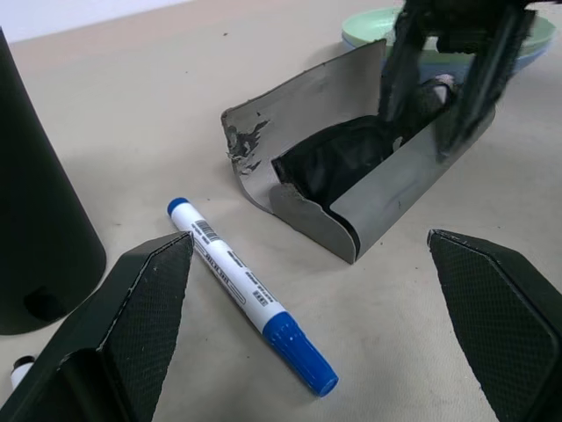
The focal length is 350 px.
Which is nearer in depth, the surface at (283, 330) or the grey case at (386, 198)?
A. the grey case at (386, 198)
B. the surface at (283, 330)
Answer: B. the surface at (283, 330)
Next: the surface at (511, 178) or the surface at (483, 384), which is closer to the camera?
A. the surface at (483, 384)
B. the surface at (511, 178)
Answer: A. the surface at (483, 384)
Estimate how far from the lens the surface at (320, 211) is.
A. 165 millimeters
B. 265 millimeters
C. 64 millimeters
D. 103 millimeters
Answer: A. 165 millimeters
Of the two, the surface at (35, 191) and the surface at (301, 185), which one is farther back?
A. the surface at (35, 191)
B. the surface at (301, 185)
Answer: B. the surface at (301, 185)
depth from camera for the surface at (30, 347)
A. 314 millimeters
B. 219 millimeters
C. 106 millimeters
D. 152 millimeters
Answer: D. 152 millimeters
